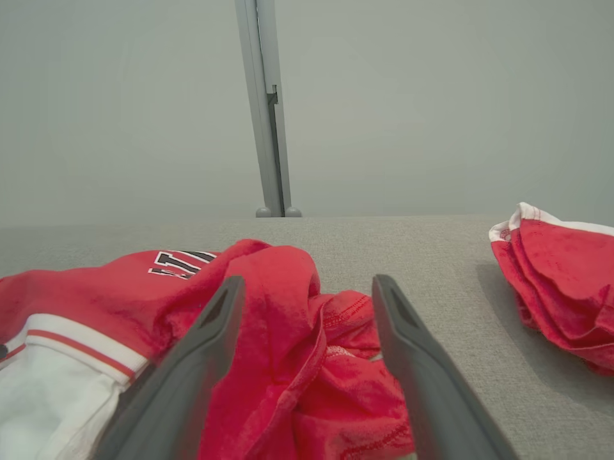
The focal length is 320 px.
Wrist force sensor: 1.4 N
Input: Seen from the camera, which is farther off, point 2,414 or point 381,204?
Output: point 381,204
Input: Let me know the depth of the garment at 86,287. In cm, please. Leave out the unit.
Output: 17.8
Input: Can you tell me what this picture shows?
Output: Two dark gripper fingers reach toward crumpled red and white fabric on a grey surface, with another bundle of red fabric off to the right.
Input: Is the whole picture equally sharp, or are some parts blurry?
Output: The gripper fingers up close are blurry
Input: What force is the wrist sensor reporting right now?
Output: The wrist sensor is reporting 1.4 N.
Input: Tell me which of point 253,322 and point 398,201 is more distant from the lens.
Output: point 398,201
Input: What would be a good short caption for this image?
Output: Gripper over rumpled red and white clothing
